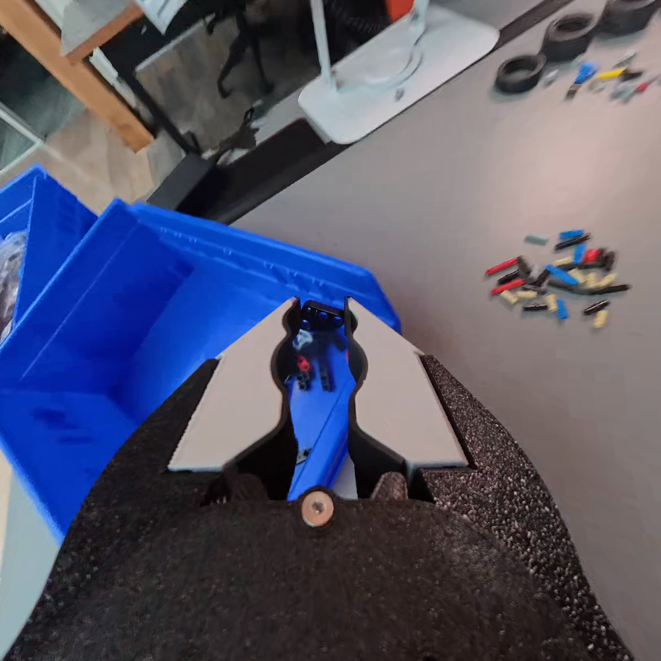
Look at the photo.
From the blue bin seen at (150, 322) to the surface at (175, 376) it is 3.3 inches.
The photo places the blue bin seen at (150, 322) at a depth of 13.2 inches.
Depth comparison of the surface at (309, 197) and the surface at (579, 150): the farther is the surface at (309, 197).
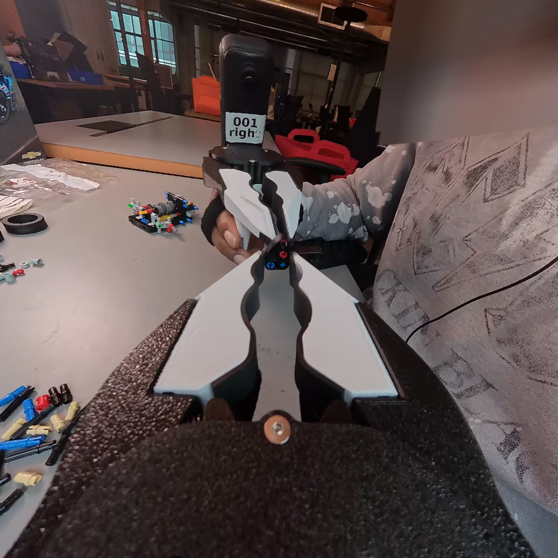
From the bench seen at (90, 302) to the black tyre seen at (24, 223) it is 7.6 inches.
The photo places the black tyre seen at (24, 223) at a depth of 12.7 inches.
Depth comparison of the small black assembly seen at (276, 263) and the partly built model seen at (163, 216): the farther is the partly built model.
